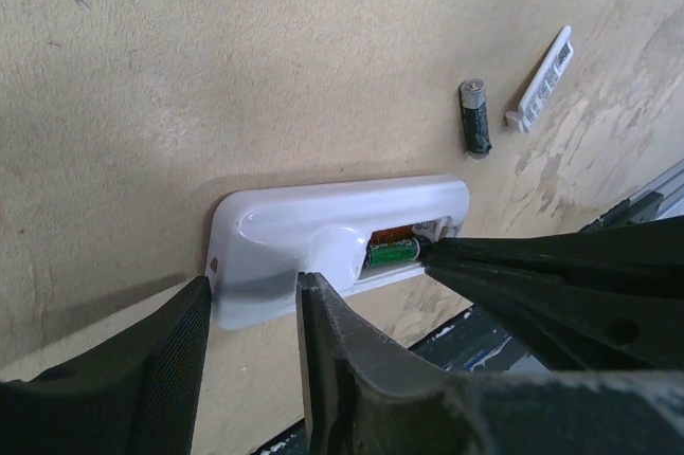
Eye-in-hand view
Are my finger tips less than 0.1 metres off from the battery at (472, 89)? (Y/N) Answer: N
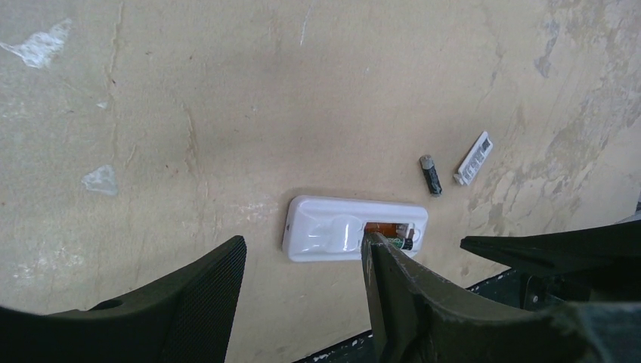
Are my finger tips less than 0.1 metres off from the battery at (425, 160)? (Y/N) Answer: N
